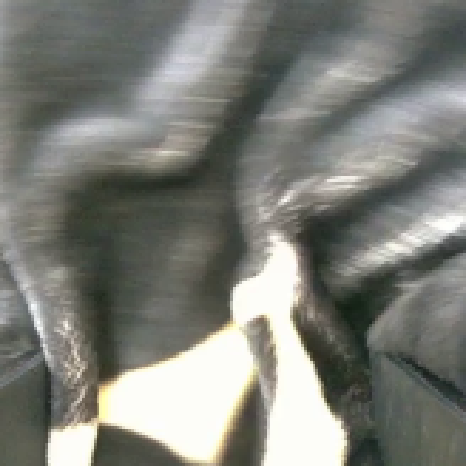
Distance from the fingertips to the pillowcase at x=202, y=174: 0.05 meters.
